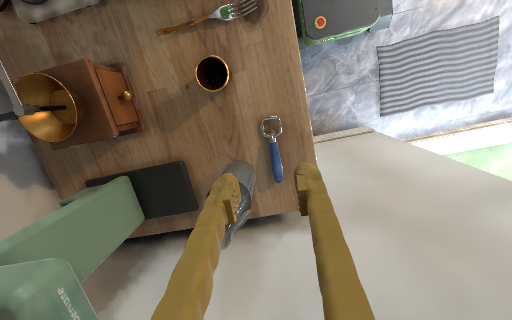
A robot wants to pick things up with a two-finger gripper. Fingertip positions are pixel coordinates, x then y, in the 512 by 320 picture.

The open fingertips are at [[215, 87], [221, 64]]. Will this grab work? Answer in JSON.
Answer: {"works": false, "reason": "too_narrow"}

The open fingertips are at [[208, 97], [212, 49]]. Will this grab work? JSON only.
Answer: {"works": true}

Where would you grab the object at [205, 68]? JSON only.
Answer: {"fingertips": [[213, 97], [223, 54]]}

